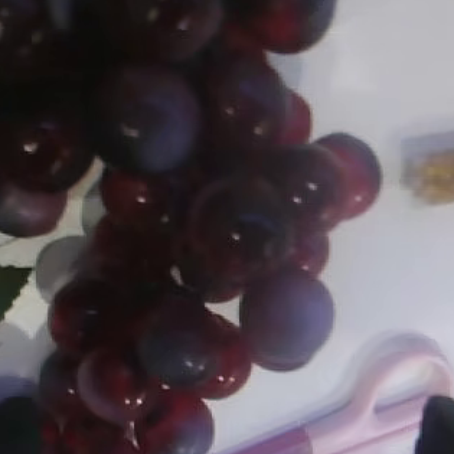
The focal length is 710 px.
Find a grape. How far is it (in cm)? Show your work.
Pixel: (147, 105)
Opposite edges: (148, 67), (148, 173)
Apparent span = 173 − 67 = 106 px
Actual span ≈ 1.6 cm
Distance from the camera = focal length × actual span ÷ apparent span = 710 × 1.6 ÷ 106 = 10.7 cm
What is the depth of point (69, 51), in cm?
11.0
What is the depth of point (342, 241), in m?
0.20
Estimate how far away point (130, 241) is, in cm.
15.7
